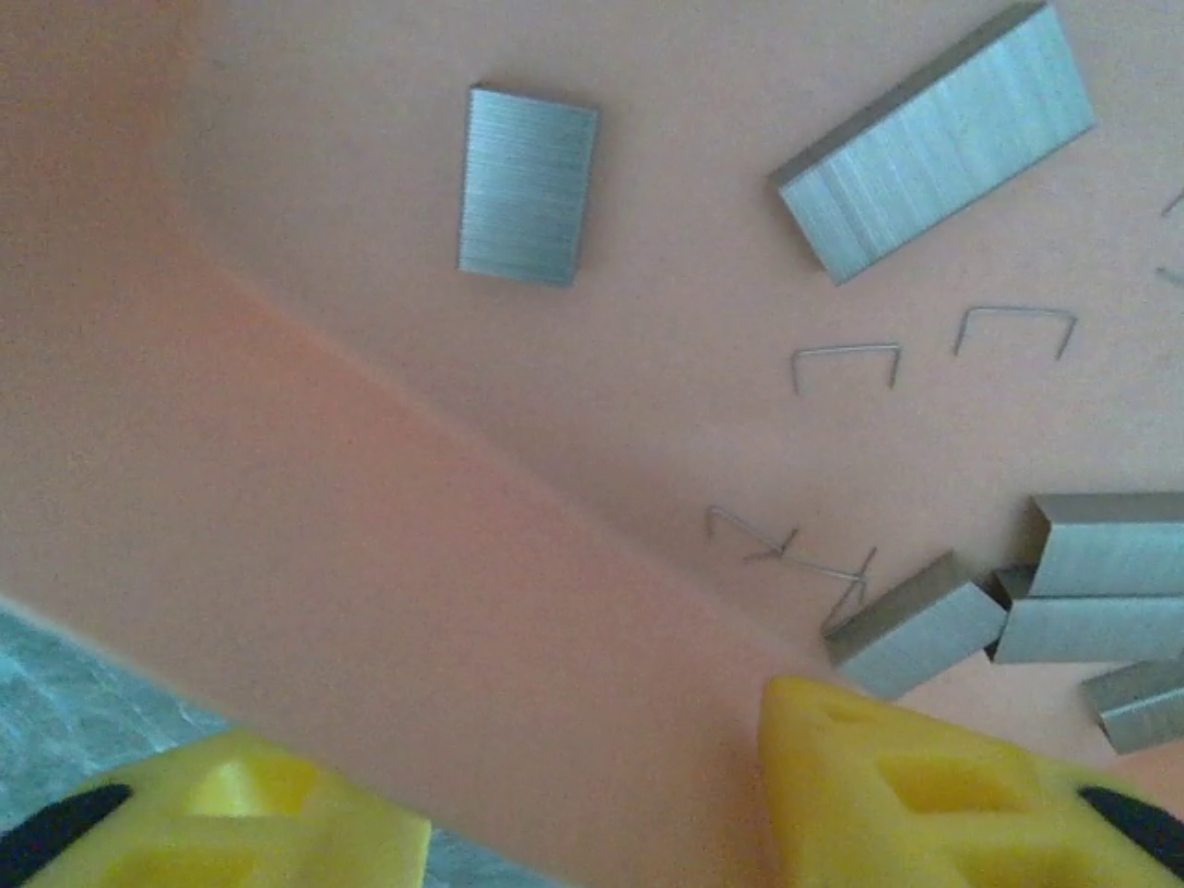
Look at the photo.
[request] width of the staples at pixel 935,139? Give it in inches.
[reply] 0.5 in
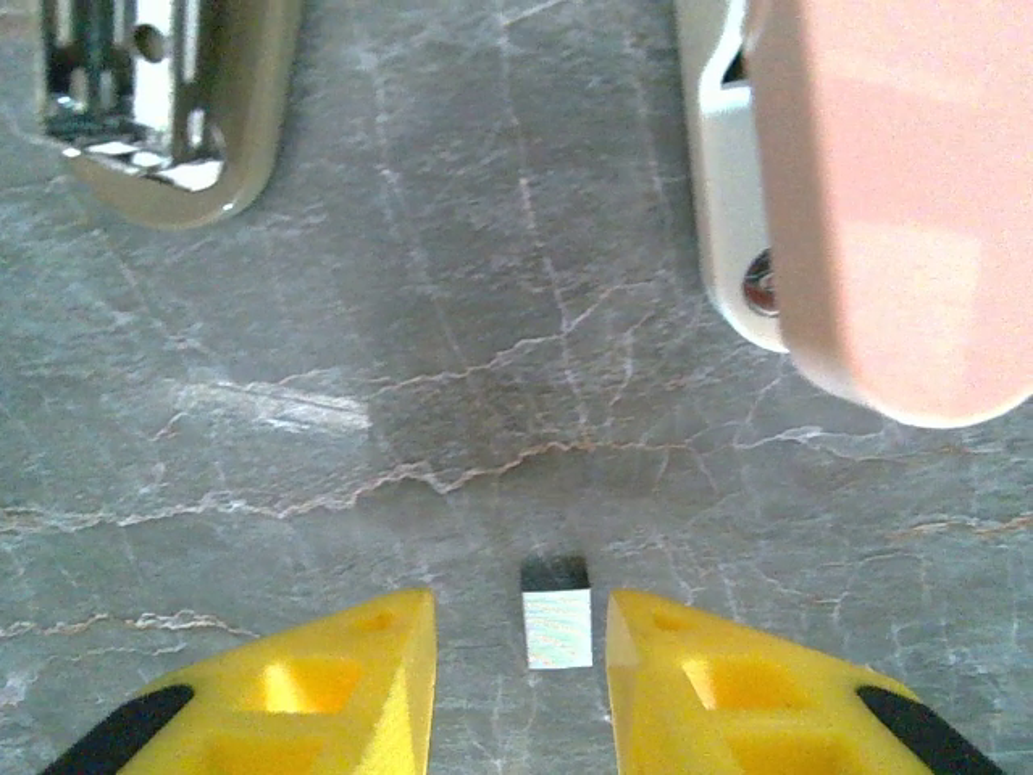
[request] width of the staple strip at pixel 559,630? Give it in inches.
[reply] 0.5 in
